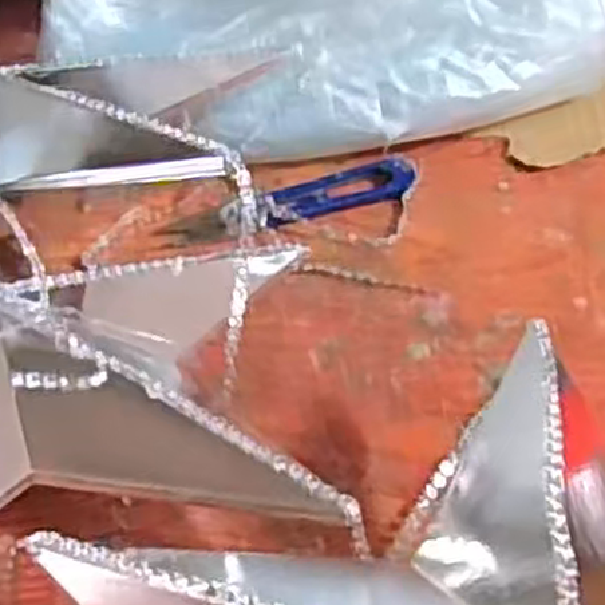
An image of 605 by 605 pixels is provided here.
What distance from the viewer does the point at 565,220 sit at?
470 millimetres

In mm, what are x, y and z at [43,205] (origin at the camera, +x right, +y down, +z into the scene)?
(-116, -43, 460)

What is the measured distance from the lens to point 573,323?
1.394 feet

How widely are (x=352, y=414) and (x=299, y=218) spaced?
0.11 metres

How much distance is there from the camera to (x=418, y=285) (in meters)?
0.44

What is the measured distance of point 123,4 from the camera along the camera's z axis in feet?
1.64

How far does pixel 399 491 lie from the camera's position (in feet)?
1.21

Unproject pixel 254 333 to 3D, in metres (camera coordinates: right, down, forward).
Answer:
(-0.019, 0.013, 0.426)

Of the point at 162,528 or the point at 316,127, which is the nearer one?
the point at 162,528

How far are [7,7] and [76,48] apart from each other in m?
0.17

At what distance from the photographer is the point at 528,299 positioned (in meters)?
0.44

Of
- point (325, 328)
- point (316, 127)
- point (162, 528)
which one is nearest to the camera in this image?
point (162, 528)

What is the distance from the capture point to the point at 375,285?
44.2 centimetres

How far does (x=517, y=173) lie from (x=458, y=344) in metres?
0.12

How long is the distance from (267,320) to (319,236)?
5.2cm

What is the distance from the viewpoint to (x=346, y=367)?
1.352 feet

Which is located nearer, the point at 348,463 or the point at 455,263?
the point at 348,463

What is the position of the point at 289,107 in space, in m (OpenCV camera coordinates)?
(-0.006, -0.091, 0.480)

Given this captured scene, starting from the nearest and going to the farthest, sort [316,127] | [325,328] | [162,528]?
1. [162,528]
2. [325,328]
3. [316,127]

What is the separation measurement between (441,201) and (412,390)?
0.374ft

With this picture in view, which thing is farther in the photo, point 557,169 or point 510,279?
point 557,169

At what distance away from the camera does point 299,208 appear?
47.5 cm

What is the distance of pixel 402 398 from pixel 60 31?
0.25 metres
